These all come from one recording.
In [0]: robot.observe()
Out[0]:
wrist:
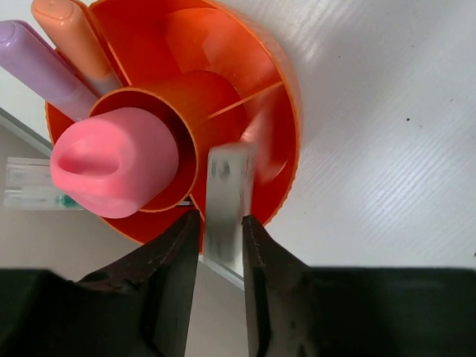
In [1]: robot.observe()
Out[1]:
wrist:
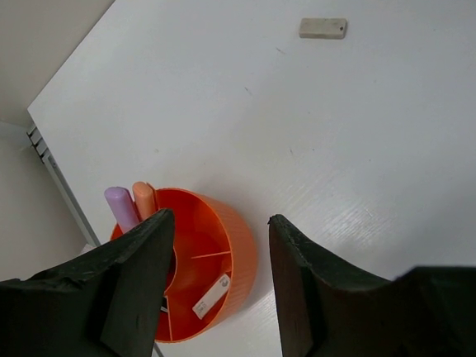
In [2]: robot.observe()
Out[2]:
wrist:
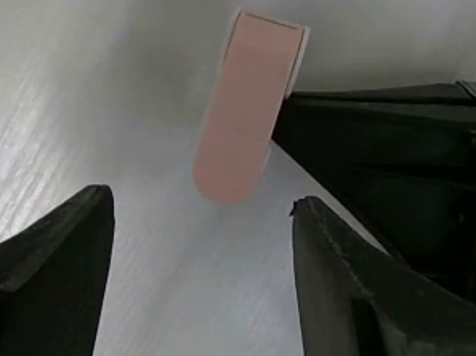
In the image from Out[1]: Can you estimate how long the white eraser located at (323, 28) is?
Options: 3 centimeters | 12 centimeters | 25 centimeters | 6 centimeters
6 centimeters
